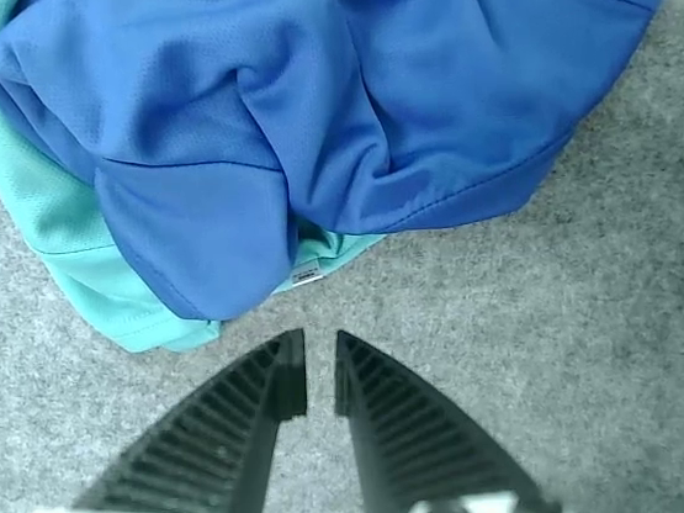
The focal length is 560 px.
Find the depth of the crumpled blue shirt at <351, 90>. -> 20 centimetres
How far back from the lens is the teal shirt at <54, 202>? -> 21 centimetres
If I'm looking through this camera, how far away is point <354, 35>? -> 21 centimetres
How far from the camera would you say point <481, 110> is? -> 22 centimetres
